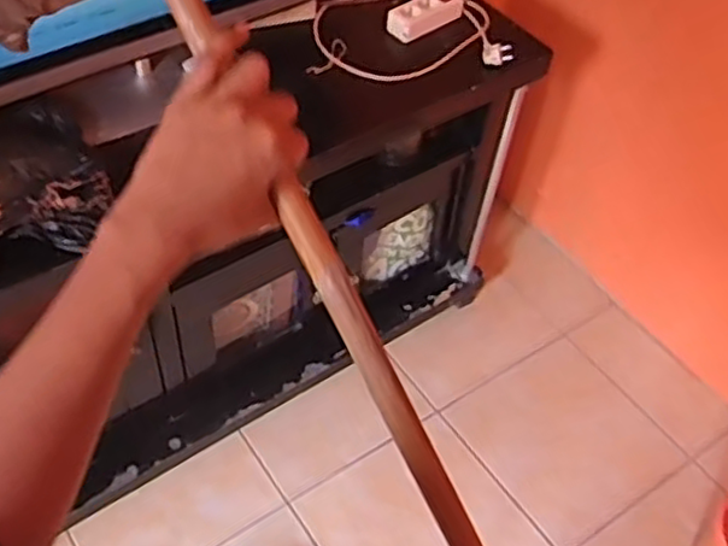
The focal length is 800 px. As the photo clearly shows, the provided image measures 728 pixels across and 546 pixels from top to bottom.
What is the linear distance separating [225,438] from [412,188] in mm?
658

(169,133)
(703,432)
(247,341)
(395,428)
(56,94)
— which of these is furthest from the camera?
(703,432)

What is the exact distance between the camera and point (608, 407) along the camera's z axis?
5.997 ft

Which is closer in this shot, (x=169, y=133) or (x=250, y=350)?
(x=169, y=133)

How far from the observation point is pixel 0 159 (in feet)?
3.601

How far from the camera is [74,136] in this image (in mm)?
1158

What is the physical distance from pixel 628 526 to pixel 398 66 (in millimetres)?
1054

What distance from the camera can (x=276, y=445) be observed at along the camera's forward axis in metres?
1.704

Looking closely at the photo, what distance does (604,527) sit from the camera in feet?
5.518

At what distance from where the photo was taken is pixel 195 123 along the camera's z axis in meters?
0.480

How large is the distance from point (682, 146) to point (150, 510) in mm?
1419

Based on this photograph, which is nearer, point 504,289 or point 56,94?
point 56,94

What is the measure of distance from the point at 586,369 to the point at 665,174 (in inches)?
19.86

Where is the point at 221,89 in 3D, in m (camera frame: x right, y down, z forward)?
(-0.090, -0.115, 0.497)

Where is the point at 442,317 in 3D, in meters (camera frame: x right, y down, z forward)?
(0.203, 0.115, 2.075)

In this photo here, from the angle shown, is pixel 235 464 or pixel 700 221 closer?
pixel 235 464

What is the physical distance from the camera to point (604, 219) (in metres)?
2.082

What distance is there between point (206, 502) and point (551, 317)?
0.990 m

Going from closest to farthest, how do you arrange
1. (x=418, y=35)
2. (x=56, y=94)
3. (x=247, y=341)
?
(x=56, y=94) → (x=418, y=35) → (x=247, y=341)

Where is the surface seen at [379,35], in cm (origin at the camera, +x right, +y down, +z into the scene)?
(2.6, -42.4, 142.5)

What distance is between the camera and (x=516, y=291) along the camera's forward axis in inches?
82.34

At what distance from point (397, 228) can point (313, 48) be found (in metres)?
0.506

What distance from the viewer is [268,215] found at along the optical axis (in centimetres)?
52.1
